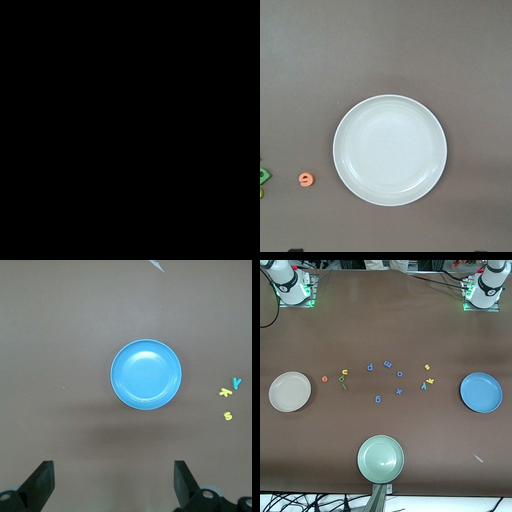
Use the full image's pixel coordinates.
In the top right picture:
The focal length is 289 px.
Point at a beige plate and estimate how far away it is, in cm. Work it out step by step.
Pixel: (390, 149)
Endpoints: (332, 150), (447, 150)
Span in the image = 447 - 332 = 115 px
Actual span ≈ 20.2 cm
Depth = focal length · actual span / span in the image = 289 · 20.2 / 115 = 50.8 cm
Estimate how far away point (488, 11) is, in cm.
48.4
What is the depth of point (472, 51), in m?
0.496
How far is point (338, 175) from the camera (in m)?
0.536
